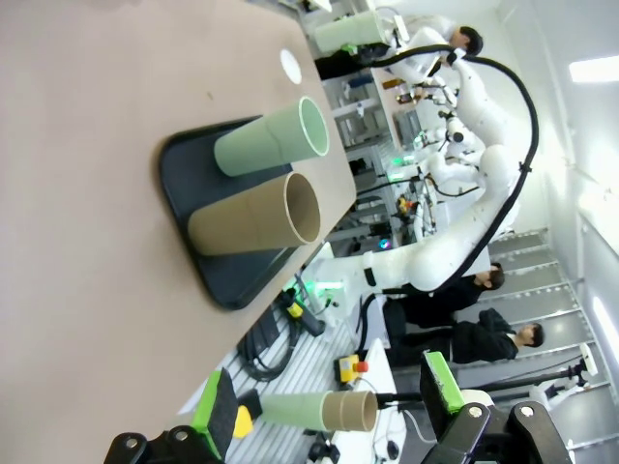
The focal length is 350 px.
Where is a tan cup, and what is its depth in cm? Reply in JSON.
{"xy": [253, 217], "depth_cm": 37.0}
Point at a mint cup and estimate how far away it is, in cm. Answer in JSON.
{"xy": [271, 145], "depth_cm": 44.3}
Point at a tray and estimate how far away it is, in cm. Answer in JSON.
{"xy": [189, 169], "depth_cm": 43.4}
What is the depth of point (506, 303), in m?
3.726
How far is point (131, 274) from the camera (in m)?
0.340
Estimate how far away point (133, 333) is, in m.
0.332
